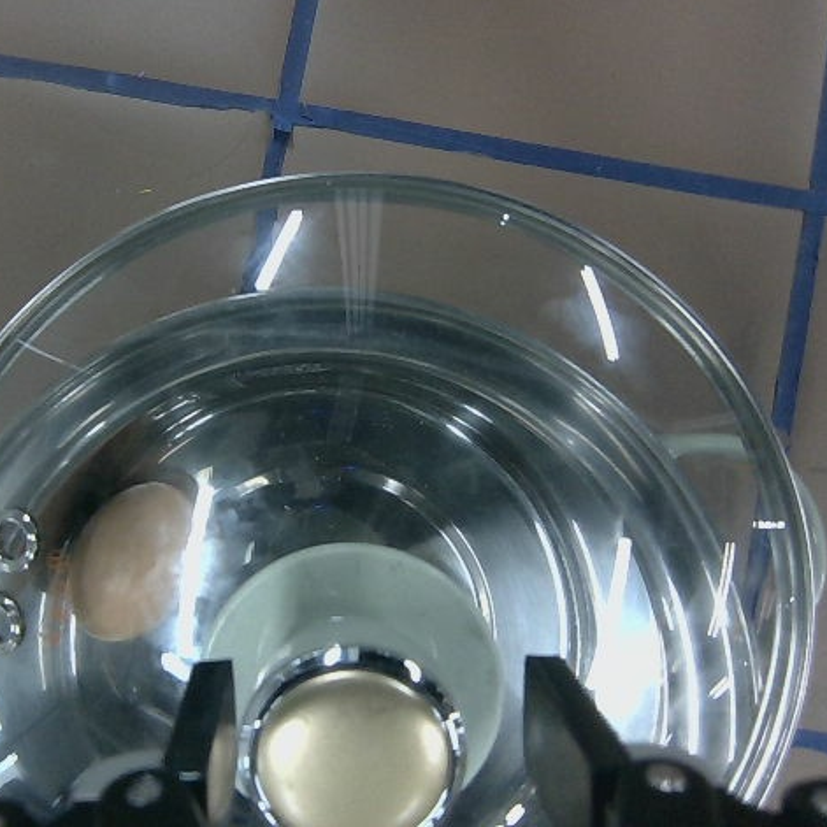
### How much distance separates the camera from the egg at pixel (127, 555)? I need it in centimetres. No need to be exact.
About 23 centimetres.

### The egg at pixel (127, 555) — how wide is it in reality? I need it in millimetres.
Best guess: 30 millimetres.

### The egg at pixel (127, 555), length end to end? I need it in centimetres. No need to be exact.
close to 4 centimetres

